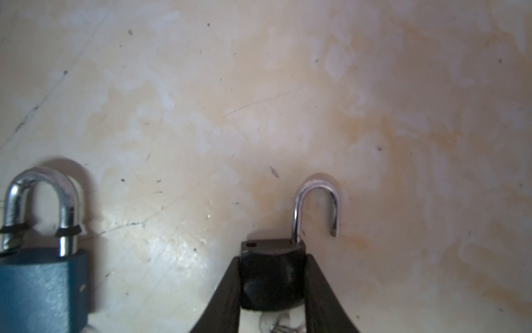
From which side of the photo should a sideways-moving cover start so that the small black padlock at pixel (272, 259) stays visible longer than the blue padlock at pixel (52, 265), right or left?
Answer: Left.
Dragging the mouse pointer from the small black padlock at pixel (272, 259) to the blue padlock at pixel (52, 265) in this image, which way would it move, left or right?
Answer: Left.
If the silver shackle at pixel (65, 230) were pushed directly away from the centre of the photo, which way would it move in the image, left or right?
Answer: Left.
